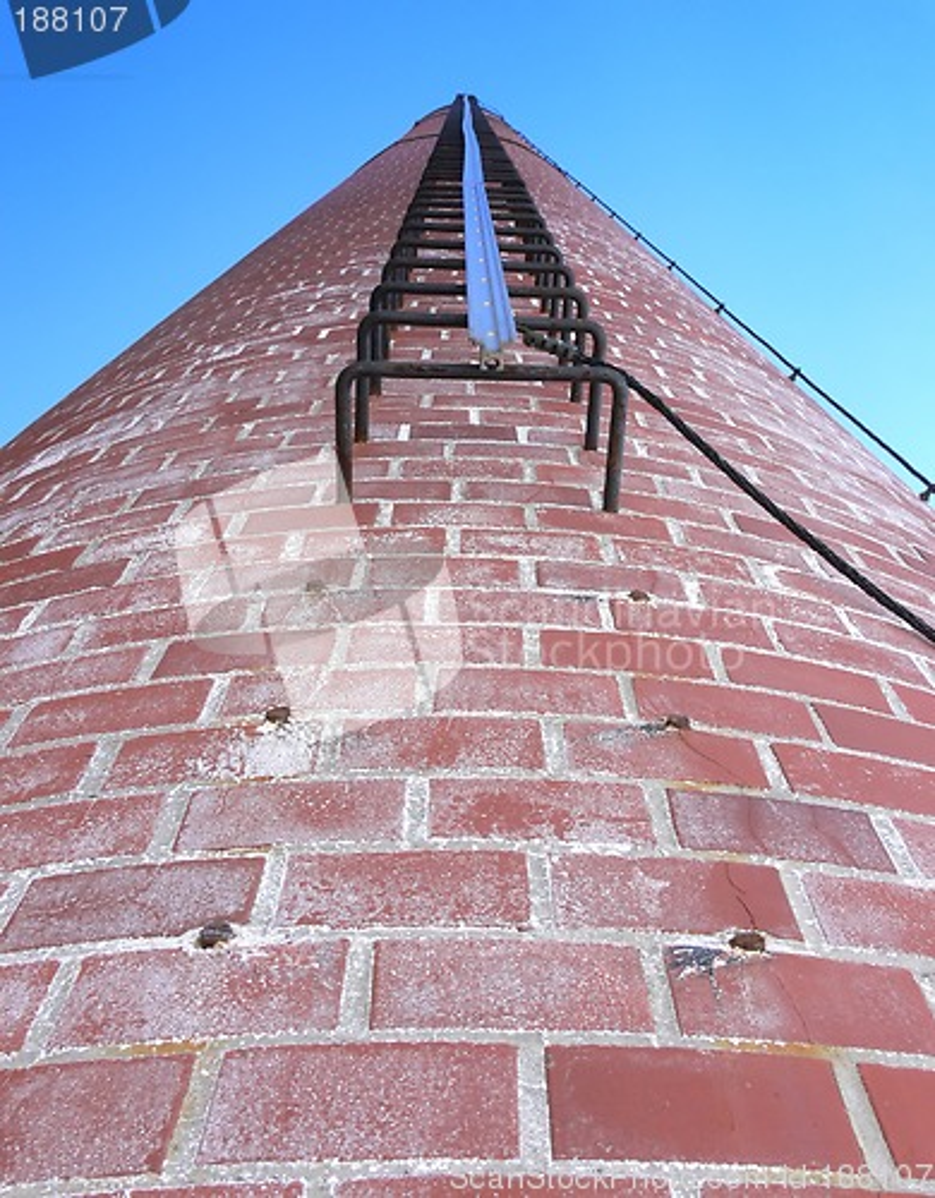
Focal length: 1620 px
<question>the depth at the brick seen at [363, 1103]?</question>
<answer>about 109.0cm</answer>
